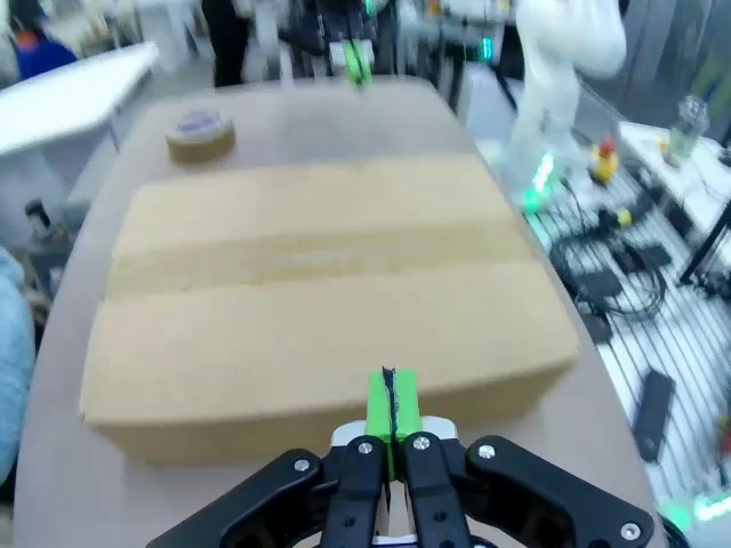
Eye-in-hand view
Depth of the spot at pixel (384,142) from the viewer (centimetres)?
61.6
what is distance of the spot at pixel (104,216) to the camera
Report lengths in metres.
0.482
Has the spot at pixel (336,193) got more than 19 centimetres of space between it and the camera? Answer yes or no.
yes
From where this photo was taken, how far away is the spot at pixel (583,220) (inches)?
28.8
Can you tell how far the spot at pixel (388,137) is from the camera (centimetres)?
62.6
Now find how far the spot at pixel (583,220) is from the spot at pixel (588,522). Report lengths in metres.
0.781
